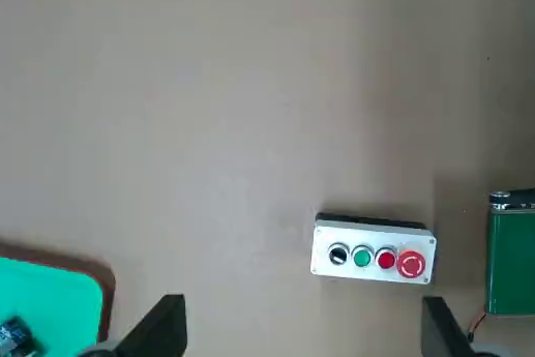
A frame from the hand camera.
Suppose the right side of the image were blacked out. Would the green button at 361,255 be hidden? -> Yes
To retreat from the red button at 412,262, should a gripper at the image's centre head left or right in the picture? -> Left
